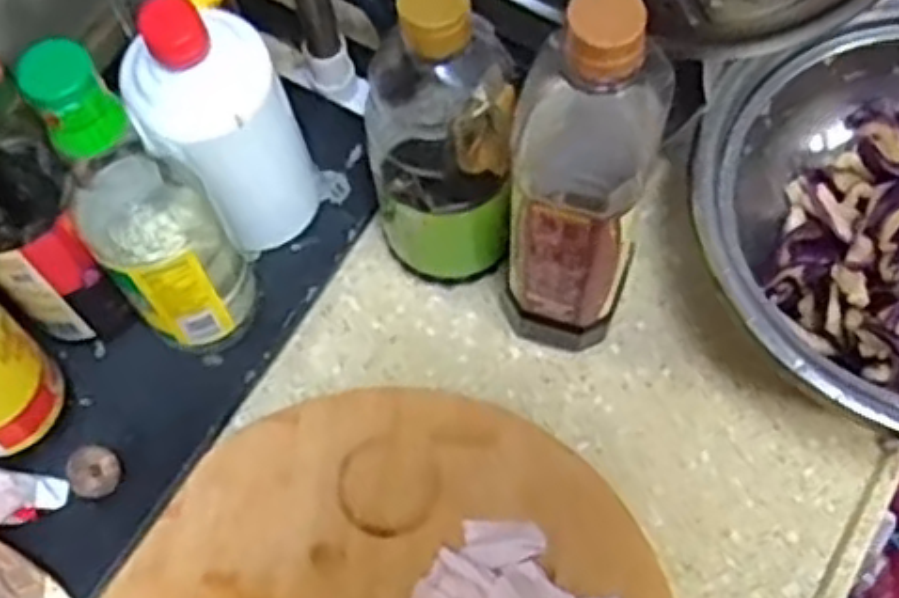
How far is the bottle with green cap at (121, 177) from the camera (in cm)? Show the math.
Opposite edges: (18, 58), (234, 337)
Real span ≈ 17.5 cm
Apparent span = √((234 - 18)² + (337 - 58)²) = 353 px
Focal length ≈ 1070 px
Depth = focal length × real span / apparent span = 1070 × 17.5 / 353 = 53.0 cm
